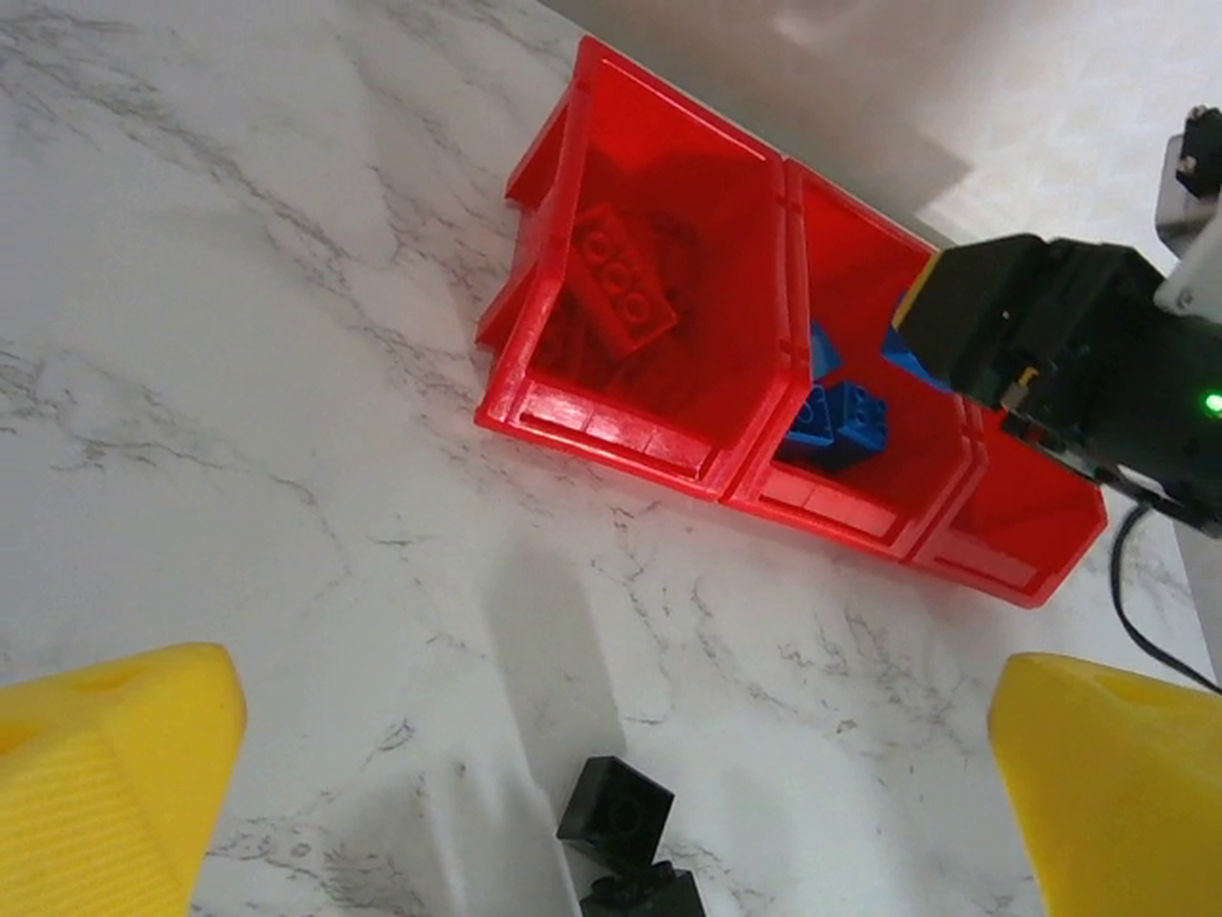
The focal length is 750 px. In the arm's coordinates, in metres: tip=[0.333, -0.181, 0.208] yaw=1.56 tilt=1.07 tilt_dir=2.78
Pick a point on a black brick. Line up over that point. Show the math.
Black brick: at (615, 807)
Going straight down, the gripper lands at: (299, 762)
Error right in the picture ≈ 0.109 m
Error up in the picture ≈ -0.011 m
Picture right, in the arm's axes = (cos(yaw), sin(yaw)) = (cos(1.56), sin(1.56)) = (0.011, 1.000)
Picture up, in the arm's axes = (-sin(yaw), cos(yaw)) = (-1.000, 0.011)
Move = error right × picture right + error up × picture up = 0.109 × (0.011, 1.000) + (-0.011) × (-1.000, 0.011) = (0.012, 0.109) m
New position = tip + move = (0.333, -0.181) + (0.012, 0.109) = (0.345, -0.072) m
Distance to move = √(0.012² + 0.109²) = 0.110 m
Already lined up (within 0.02 m)? 0.110 ≥ 0.02, so no
